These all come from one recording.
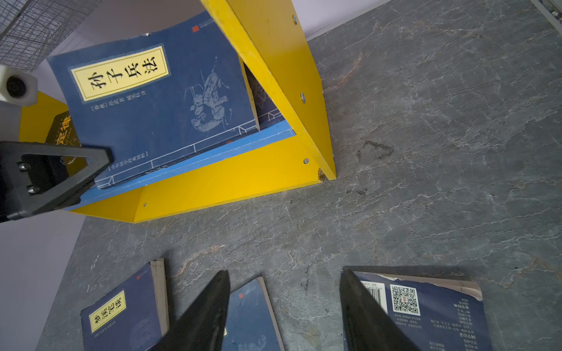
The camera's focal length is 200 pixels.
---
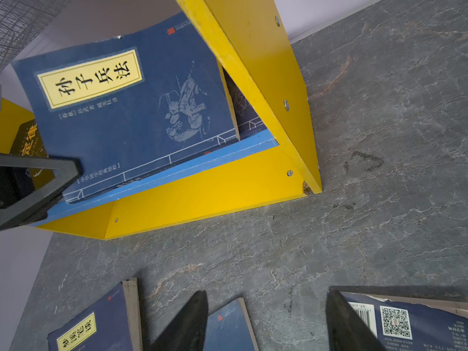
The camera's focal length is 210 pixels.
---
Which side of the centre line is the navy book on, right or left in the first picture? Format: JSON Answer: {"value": "left"}
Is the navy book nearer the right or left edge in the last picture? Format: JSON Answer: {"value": "left"}
